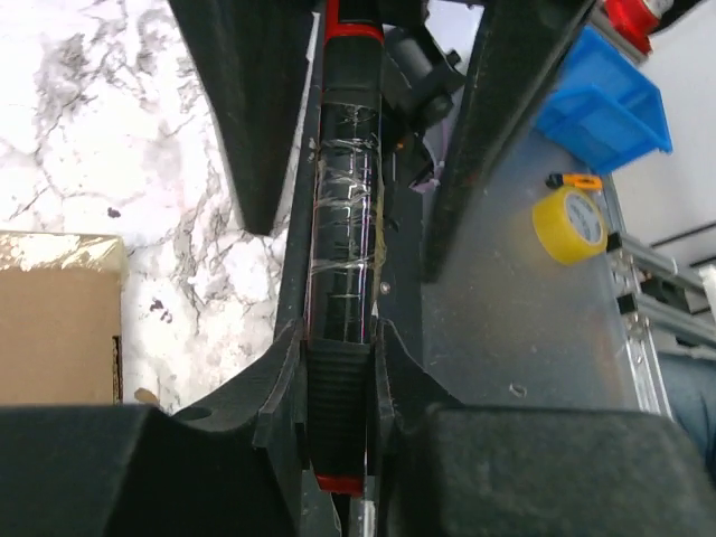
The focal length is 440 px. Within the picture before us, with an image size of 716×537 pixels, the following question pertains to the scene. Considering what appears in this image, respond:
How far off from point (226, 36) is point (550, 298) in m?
0.58

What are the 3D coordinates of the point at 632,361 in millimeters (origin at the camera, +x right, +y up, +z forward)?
(408, -132, 654)

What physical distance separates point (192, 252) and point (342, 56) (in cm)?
27.0

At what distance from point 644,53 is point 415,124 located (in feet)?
4.09

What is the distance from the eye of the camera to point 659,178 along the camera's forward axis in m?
1.89

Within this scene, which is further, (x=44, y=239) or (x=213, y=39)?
(x=44, y=239)

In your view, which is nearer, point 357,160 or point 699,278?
point 357,160

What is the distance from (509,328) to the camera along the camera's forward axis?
1.725 feet

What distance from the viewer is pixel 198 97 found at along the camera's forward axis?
0.41 meters

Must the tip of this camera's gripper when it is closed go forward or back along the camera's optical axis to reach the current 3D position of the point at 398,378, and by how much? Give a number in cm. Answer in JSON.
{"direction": "back", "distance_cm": 5.8}

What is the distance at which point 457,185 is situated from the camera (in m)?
0.11

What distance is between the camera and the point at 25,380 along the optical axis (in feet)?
0.72

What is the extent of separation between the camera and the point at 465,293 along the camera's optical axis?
50.5 centimetres

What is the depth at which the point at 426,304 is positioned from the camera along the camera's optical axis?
465 millimetres

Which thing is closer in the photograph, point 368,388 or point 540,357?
point 368,388

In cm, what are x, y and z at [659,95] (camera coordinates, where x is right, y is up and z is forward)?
(53.9, 32.3, 78.4)

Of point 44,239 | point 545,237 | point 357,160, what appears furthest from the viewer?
point 545,237

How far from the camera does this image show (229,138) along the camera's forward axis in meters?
0.12

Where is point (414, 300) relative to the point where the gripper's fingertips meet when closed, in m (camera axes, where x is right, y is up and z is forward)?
(0.062, -0.009, 0.309)

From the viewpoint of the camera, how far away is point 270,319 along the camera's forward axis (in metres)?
0.37

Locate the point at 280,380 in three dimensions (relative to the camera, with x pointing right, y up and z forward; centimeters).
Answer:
(-1.7, -2.2, 9.0)

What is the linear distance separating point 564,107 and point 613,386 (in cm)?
43.1

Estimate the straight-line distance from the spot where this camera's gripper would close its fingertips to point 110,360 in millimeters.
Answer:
165

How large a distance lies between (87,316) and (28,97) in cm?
20.5

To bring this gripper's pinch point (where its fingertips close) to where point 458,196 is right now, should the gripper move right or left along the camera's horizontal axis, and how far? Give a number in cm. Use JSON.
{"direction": "right", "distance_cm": 3.1}

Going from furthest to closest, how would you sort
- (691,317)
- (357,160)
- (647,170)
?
1. (647,170)
2. (691,317)
3. (357,160)
